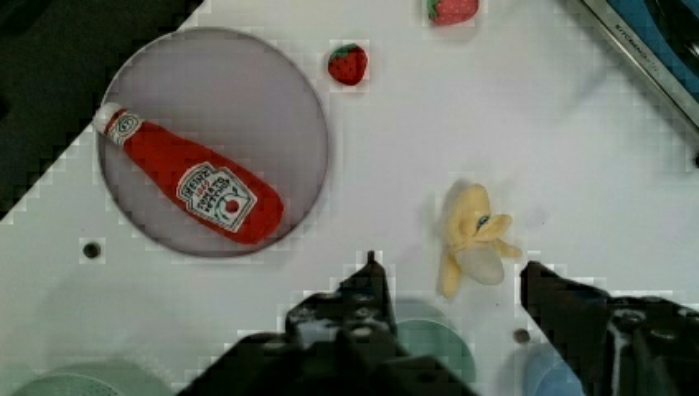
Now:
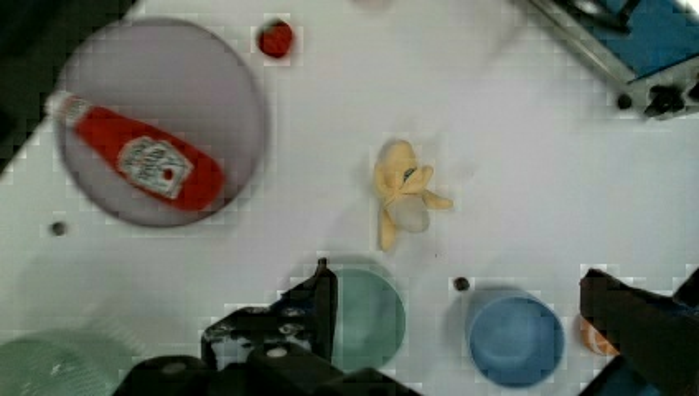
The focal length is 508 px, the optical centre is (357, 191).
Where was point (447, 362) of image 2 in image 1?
hidden
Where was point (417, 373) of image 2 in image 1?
hidden
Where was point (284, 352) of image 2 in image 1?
on the gripper
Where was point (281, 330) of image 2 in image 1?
on the gripper
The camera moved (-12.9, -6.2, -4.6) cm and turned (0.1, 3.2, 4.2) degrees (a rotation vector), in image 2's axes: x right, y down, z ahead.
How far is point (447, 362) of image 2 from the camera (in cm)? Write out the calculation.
Same point in image 1: hidden, so can't triangulate
Estimated depth: about 60.8 cm
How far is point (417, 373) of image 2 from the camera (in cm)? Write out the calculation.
Same point in image 1: hidden, so can't triangulate
Estimated depth: about 60.7 cm
